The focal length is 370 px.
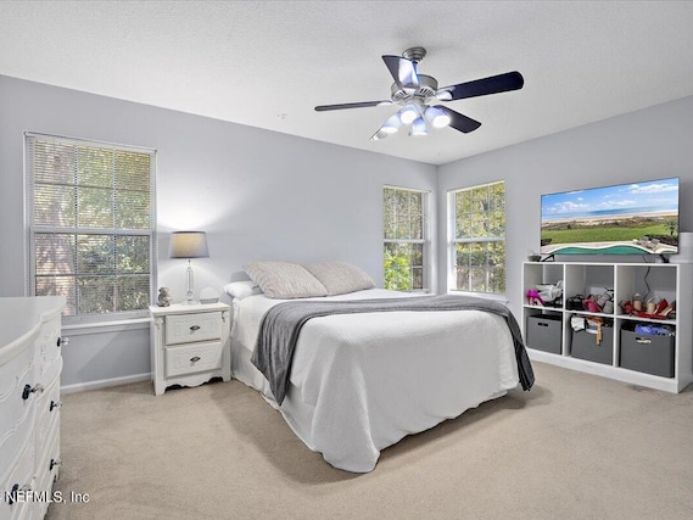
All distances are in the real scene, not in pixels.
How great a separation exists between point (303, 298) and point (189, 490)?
182cm

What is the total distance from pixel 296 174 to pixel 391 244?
5.53 feet

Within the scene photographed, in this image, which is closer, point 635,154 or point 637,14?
point 637,14

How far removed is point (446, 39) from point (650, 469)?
8.71 feet

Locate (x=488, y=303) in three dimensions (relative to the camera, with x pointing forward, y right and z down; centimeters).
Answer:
(278, 107, 33)

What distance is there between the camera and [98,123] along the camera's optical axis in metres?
3.09

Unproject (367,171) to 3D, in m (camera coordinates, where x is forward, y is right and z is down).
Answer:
(4.74, 0.27, -1.14)

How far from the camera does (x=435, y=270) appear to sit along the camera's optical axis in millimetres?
5440

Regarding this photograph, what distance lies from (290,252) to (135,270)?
1510mm

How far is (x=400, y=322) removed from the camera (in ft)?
7.45

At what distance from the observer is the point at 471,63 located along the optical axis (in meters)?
2.61

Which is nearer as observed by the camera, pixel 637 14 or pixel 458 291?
pixel 637 14

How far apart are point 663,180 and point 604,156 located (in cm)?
66

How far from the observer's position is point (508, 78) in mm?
2044

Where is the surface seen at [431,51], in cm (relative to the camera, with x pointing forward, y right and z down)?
(246, 57, -138)

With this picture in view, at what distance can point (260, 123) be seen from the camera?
3757 millimetres

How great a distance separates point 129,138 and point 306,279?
1.99m

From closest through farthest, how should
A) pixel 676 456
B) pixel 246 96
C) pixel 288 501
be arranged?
pixel 288 501 < pixel 676 456 < pixel 246 96

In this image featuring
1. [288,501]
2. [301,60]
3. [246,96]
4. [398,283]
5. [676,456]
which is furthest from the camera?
[398,283]

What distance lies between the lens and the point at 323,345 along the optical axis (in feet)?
6.66

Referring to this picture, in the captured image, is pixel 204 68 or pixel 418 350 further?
pixel 204 68

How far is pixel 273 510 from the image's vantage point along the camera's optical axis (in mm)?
1598

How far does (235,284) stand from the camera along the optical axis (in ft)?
11.8
